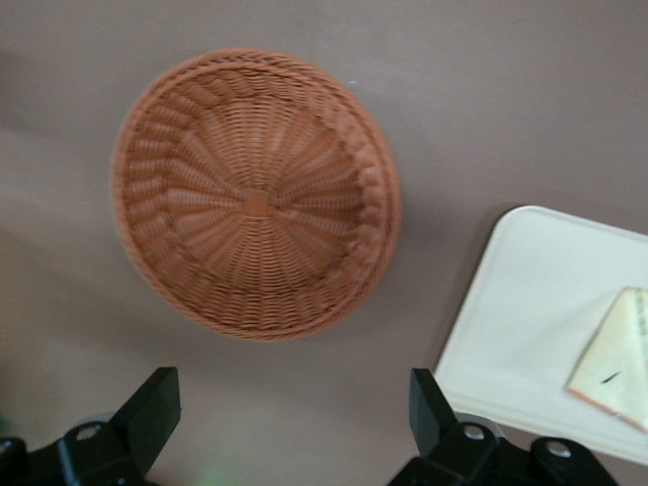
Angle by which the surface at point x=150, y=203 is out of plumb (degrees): 33°
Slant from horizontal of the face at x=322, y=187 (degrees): 3°
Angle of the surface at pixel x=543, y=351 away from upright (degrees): 90°
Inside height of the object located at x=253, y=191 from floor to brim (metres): 0.048 m
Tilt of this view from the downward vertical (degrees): 18°
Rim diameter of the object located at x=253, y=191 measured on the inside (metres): 0.273 m
